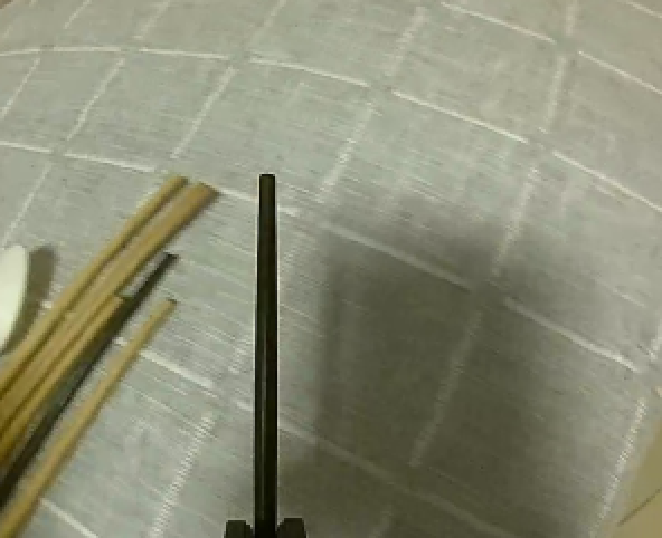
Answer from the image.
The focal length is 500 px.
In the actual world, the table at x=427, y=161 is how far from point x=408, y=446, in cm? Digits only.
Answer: 11.0
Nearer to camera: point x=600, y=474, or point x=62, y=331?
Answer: point x=600, y=474
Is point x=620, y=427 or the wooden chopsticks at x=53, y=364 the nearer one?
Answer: point x=620, y=427
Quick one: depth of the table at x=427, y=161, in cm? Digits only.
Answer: 19.6
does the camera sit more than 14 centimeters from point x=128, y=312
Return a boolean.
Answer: true
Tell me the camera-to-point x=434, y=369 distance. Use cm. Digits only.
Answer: 16.4
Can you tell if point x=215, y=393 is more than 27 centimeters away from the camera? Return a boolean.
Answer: false
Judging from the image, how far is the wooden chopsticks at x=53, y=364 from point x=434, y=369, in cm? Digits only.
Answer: 14.8
